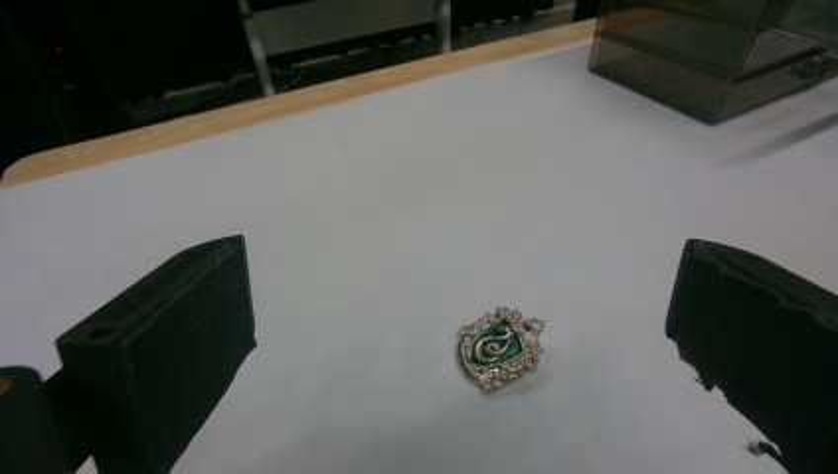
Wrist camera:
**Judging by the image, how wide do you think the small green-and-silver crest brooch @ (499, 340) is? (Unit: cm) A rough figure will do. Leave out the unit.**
4

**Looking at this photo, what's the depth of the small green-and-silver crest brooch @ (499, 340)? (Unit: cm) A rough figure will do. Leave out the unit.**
19

